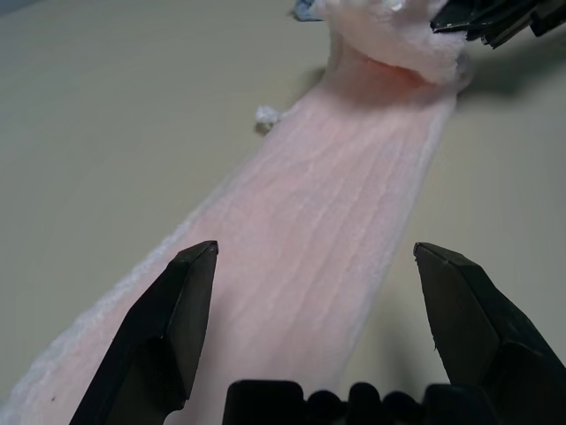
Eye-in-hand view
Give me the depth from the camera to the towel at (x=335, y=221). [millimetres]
It's about 205 mm away.

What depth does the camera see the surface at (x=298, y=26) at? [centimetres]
I'd say 44.5 cm.

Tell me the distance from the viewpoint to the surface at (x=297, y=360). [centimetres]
About 15.9 cm from the camera.

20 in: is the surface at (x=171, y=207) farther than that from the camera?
No.

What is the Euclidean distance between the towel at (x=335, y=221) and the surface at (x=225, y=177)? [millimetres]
Approximately 95 mm.

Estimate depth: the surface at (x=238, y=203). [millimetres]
Its depth is about 226 mm.

